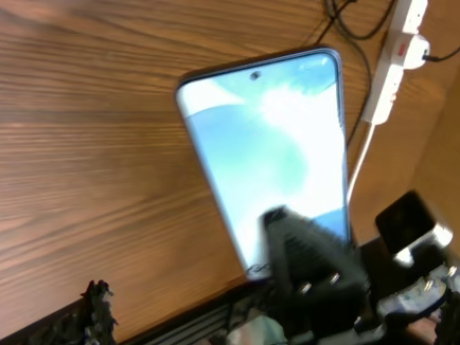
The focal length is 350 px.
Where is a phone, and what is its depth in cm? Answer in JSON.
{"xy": [261, 105], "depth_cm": 15.9}
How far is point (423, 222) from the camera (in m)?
0.239
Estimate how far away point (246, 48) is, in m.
0.362
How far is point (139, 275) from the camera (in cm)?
39.9
